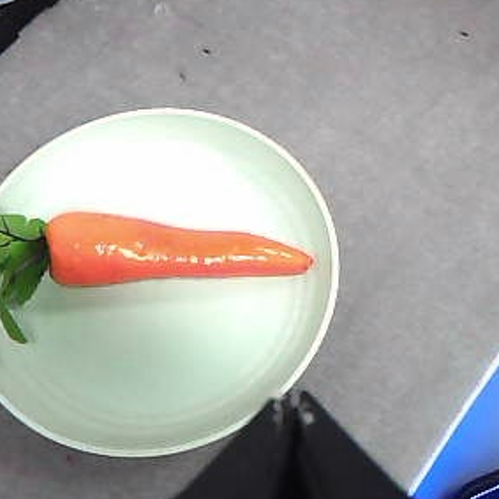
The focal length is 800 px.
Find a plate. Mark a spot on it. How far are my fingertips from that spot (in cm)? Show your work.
Where the fingertips would meet: pixel (290, 418), depth ≈ 13.3 cm
Plate: pixel (159, 365), depth ≈ 42.0 cm
Forward = object depth − fingertip depth = 42.0 − 13.3 = 28.7 cm
Right of the fingertips ≈ -6.9 cm
Down from the fingertips ≈ 3.0 cm
Straight-line distance = √(forward² + right² + down²) = √(28.7² + (-6.9)² + 3.0²) = 29.7 cm
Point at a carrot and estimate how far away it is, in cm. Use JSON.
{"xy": [89, 247], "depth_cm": 41.4}
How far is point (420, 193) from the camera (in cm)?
46.8
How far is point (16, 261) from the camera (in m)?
0.41
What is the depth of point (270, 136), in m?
0.49
